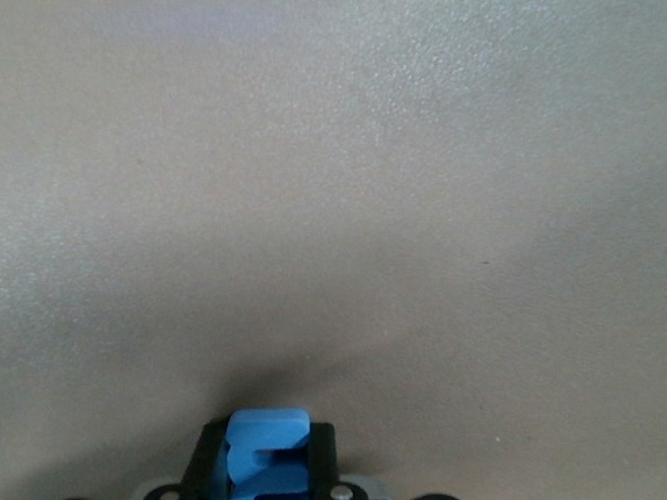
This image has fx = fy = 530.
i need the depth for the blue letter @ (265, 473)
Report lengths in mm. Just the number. 145
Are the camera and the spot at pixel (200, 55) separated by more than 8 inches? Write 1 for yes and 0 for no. 0
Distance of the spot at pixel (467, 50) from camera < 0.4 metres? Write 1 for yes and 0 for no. 1
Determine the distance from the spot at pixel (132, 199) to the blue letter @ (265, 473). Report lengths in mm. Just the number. 86
